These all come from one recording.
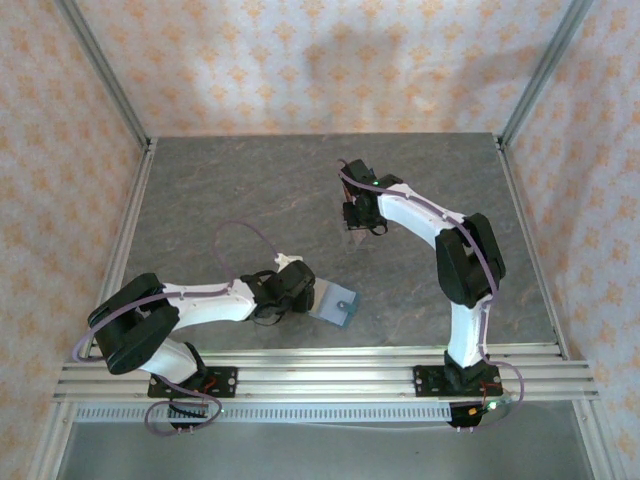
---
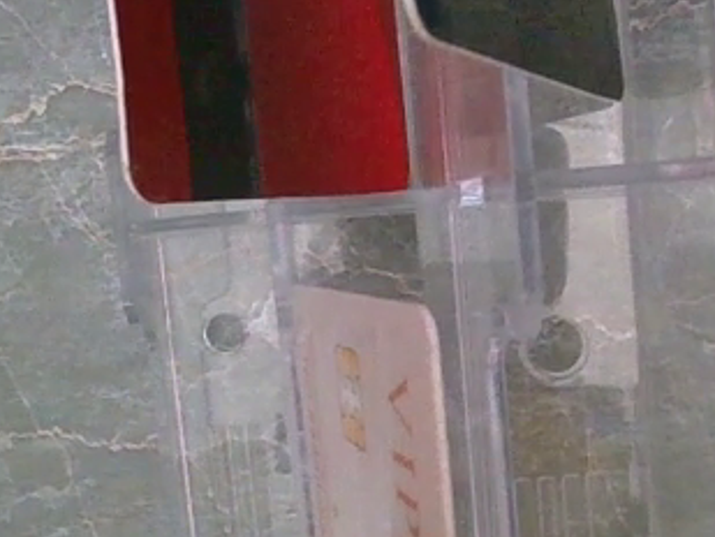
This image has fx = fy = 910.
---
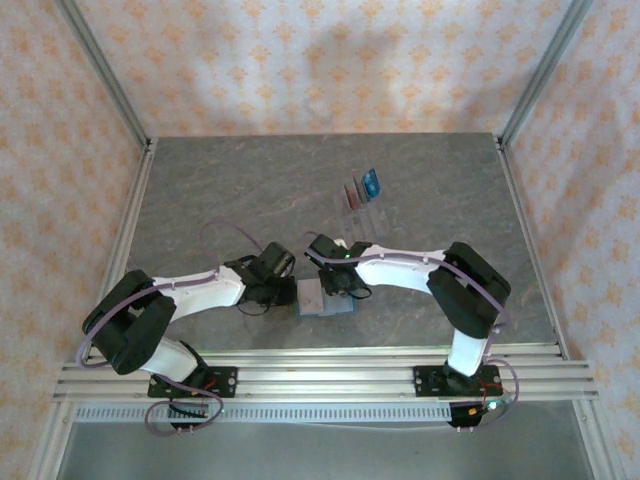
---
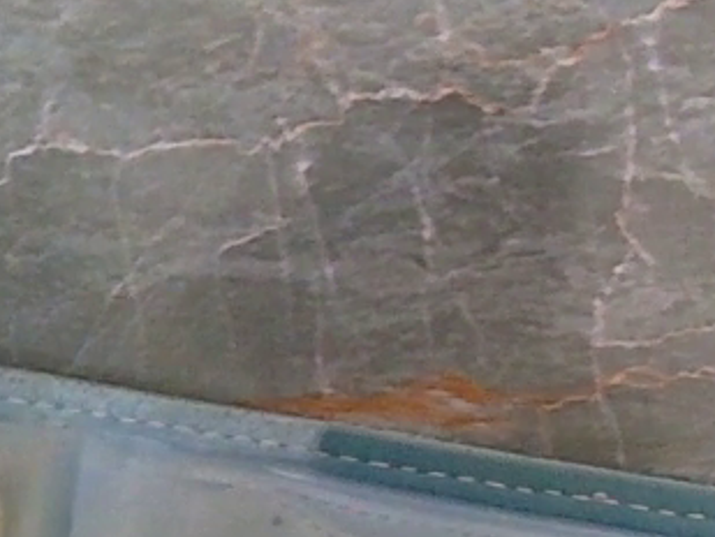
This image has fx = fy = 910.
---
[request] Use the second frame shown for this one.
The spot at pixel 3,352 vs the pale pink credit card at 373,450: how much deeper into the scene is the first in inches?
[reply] 2.3
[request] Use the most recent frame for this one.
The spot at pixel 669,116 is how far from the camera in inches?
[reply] 3.6
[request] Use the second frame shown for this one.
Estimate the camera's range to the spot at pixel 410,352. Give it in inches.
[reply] 3.6
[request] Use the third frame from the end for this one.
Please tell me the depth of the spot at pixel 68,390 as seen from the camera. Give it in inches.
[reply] 6.2
